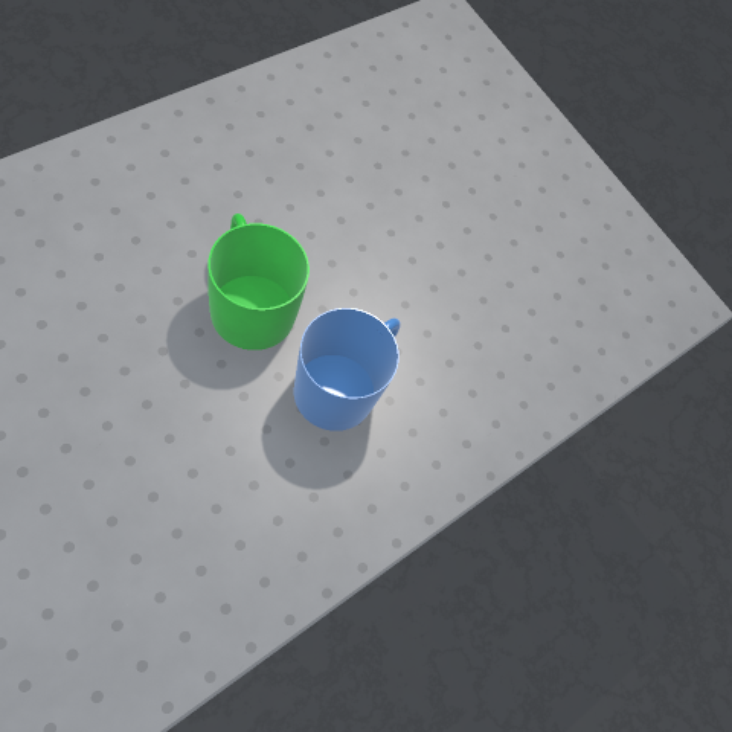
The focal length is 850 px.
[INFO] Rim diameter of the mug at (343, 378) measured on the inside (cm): 8.9
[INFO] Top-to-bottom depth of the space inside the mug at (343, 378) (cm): 9.5
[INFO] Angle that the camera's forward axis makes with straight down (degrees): 26
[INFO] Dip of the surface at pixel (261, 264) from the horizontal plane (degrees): 87
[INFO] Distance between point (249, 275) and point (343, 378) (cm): 15.0
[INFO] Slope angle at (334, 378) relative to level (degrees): 0
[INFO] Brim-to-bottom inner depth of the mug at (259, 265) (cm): 9.3
